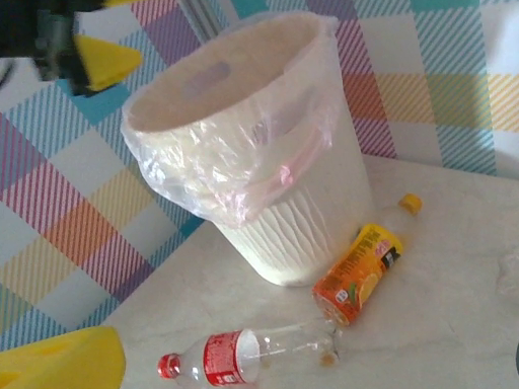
If the arm slides the red-label bottle near column 242, row 354 to the right in the image, does that move it away from or toward the orange bottle near column 359, row 273?
toward
Is the orange bottle near column 359, row 273 neither left of the centre nor in the exact middle of the photo?
yes
Would nudging the red-label bottle near column 242, row 354 a little to the left in the camera's view make the gap between the red-label bottle near column 242, row 354 and the gripper larger or smaller?
larger
